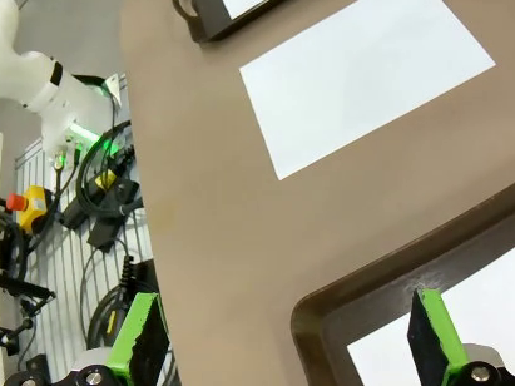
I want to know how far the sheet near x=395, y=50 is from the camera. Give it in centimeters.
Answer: 55.7
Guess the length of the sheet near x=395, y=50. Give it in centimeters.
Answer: 29.4
